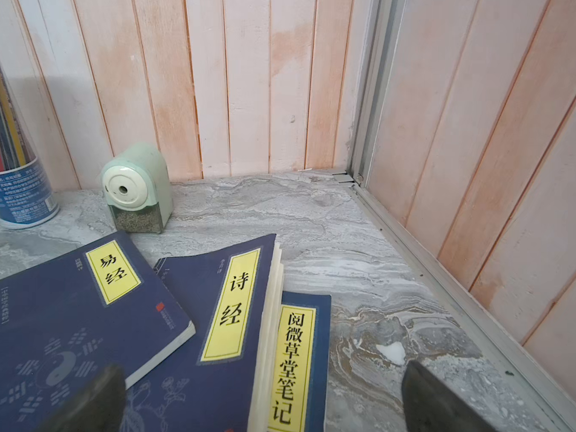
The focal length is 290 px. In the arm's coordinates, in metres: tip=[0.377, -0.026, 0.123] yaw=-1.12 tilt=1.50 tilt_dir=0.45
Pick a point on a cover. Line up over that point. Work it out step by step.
Cover: pixel (183, 428)
Where the gripper would land: below the image
Offset right in the image ≈ -0.046 m
Offset up in the image ≈ 0.020 m
Image right, in the arm's axes = (cos(yaw), sin(yaw)) = (cos(-1.12), sin(-1.12)) = (0.436, -0.900)
Image up, in the arm's axes = (-sin(yaw), cos(yaw)) = (0.900, 0.436)
Move = offset right · image right + offset up · image up = -0.046 · (0.436, -0.900) + 0.020 · (0.900, 0.436) = (-0.002, 0.050) m
New position = tip + move = (0.377, -0.026) + (-0.002, 0.050) = (0.375, 0.024) m
Distance to move = √((-0.002)² + 0.050²) = 0.050 m
Lined up before the move (within 0.02 m)? 0.050 ≥ 0.02, so no
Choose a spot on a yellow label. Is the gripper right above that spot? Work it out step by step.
Yellow label: pixel (226, 334)
Where the gripper would land: below the image
Offset right in the image ≈ -0.030 m
Offset up in the image ≈ 0.070 m
Image right, in the arm's axes = (cos(yaw), sin(yaw)) = (cos(-1.12), sin(-1.12)) = (0.436, -0.900)
Image up, in the arm's axes = (-sin(yaw), cos(yaw)) = (0.900, 0.436)
Move = offset right · image right + offset up · image up = -0.030 · (0.436, -0.900) + 0.070 · (0.900, 0.436) = (0.050, 0.058) m
New position = tip + move = (0.377, -0.026) + (0.050, 0.058) = (0.427, 0.032) m
Distance to move = √(0.050² + 0.058²) = 0.077 m
Lined up (within 0.02 m)? 0.077 ≥ 0.02, so no
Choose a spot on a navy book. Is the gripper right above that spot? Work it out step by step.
Navy book: pixel (87, 311)
Where the gripper would land: below the image
Offset right in the image ≈ -0.153 m
Offset up in the image ≈ 0.111 m
Image right, in the arm's axes = (cos(yaw), sin(yaw)) = (cos(-1.12), sin(-1.12)) = (0.436, -0.900)
Image up, in the arm's axes = (-sin(yaw), cos(yaw)) = (0.900, 0.436)
Move = offset right · image right + offset up · image up = -0.153 · (0.436, -0.900) + 0.111 · (0.900, 0.436) = (0.033, 0.186) m
New position = tip + move = (0.377, -0.026) + (0.033, 0.186) = (0.410, 0.160) m
Distance to move = √(0.033² + 0.186²) = 0.189 m
Lined up (within 0.02 m)? 0.189 ≥ 0.02, so no
